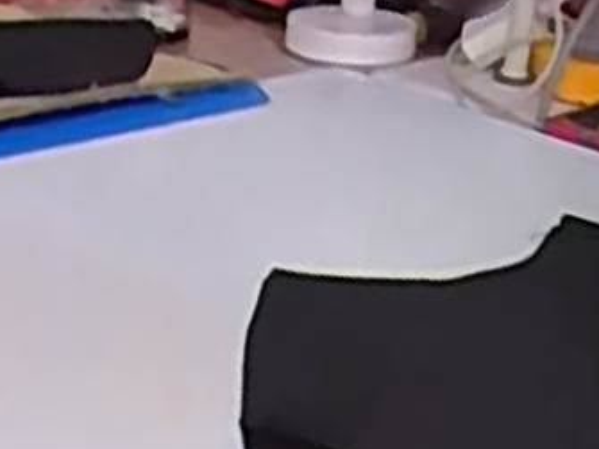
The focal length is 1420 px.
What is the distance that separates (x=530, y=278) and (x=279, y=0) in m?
0.593

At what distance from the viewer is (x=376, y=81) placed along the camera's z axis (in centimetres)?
99.8

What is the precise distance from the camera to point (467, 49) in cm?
104.1

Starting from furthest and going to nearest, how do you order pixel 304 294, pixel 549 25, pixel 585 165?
pixel 549 25, pixel 585 165, pixel 304 294

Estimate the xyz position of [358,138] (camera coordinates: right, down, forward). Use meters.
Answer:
(0.042, -0.061, 1.009)

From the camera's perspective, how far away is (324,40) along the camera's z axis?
3.482 ft

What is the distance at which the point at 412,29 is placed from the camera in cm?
107.8

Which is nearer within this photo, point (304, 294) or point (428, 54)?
point (304, 294)

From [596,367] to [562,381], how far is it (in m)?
0.017

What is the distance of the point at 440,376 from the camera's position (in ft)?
1.912

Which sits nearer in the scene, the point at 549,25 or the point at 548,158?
the point at 548,158

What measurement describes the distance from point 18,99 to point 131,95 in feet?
0.225

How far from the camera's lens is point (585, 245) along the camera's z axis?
2.361 feet

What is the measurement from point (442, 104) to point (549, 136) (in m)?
0.108

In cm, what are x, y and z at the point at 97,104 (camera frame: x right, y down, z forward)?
(-12.2, -7.3, 85.8)

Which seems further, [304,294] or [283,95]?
[283,95]

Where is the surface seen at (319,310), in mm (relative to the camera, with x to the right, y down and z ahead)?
(9, 38, 628)

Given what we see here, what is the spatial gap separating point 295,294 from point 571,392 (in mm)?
139

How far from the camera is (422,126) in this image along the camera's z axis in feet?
3.247

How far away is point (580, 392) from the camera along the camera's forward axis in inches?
22.12

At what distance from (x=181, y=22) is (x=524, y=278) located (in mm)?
570

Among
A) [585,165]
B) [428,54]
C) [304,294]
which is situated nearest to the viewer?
[304,294]

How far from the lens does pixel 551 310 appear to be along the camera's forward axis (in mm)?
628
